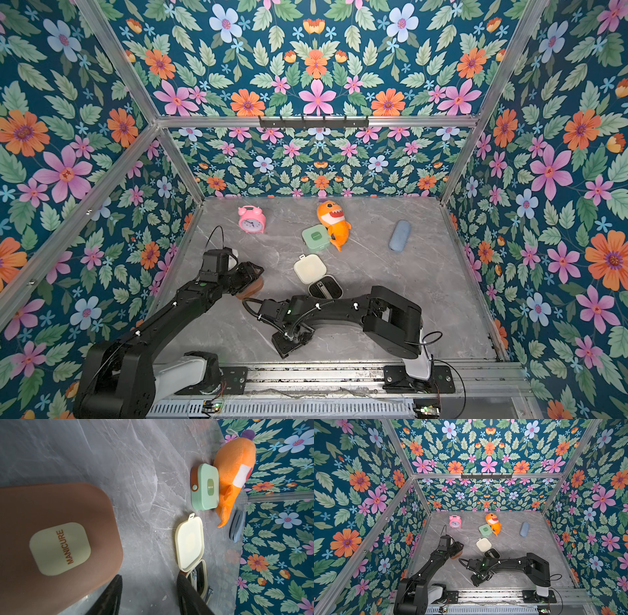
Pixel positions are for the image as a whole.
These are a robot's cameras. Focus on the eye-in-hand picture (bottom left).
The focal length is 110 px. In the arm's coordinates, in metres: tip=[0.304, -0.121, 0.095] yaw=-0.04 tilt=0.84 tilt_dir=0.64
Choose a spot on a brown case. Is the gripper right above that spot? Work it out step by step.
Brown case: at (56, 537)
Going straight down, the gripper lands at: (123, 561)
Gap right in the image ≈ -0.063 m
Gap up in the image ≈ 0.034 m
Image right, in the arm's axes = (cos(yaw), sin(yaw)) = (cos(-0.04), sin(-0.04)) = (0.999, -0.040)
Image up, in the arm's axes = (-sin(yaw), cos(yaw)) = (0.040, 0.999)
Move = gap right * image right + gap up * image up = -0.063 * (0.999, -0.040) + 0.034 * (0.040, 0.999) = (-0.062, 0.036) m
New position = tip + move = (0.304, -0.121) + (-0.062, 0.036) = (0.242, -0.085) m
Length of the move = sqrt((-0.062)^2 + 0.036^2) = 0.072 m
Lined up (within 0.02 m)? 0.072 >= 0.02, so no
